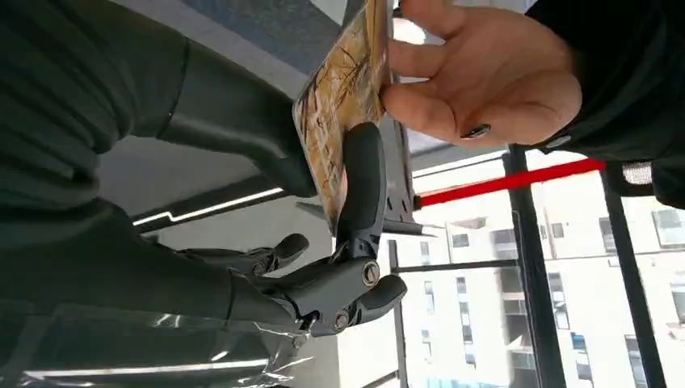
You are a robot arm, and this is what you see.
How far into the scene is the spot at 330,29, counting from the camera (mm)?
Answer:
1656 millimeters
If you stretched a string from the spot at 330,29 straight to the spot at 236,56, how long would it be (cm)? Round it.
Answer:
54 centimeters
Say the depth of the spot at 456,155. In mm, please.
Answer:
3343 millimeters
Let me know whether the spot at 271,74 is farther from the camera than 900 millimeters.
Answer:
yes
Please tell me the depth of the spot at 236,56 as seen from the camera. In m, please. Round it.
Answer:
1.83 meters
